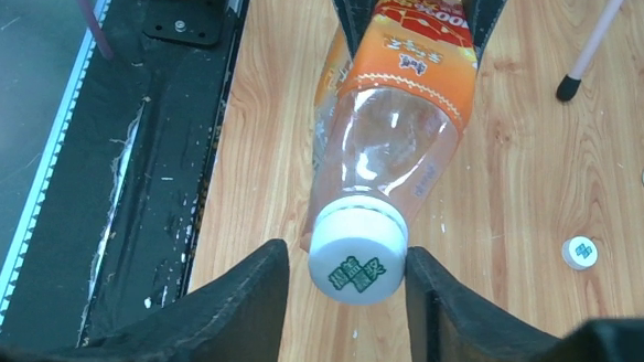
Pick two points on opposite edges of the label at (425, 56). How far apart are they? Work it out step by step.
Real size ≈ 4.4 cm
Endpoints: (365, 35), (475, 74)
Apparent size = √((475 - 365)² + (74 - 35)²) = 117 px
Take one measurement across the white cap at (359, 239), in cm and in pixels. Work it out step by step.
Real size ≈ 3.4 cm
Endpoints: (351, 304), (365, 195)
Apparent size = √((365 - 351)² + (304 - 195)²) = 110 px
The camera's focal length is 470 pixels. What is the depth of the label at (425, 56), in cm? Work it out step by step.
Distance from the camera = focal length · real size / apparent size = 470 · 4.4 / 117 = 17.7 cm
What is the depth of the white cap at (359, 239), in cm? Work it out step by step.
Distance from the camera = focal length · real size / apparent size = 470 · 3.4 / 110 = 14.5 cm
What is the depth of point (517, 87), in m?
0.51
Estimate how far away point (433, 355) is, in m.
0.10
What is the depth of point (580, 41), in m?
0.56
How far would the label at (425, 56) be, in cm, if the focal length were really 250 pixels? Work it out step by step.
Distance from the camera = focal length · real size / apparent size = 250 · 4.4 / 117 = 9.4 cm
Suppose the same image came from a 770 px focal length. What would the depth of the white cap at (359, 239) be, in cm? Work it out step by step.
Distance from the camera = focal length · real size / apparent size = 770 · 3.4 / 110 = 23.8 cm
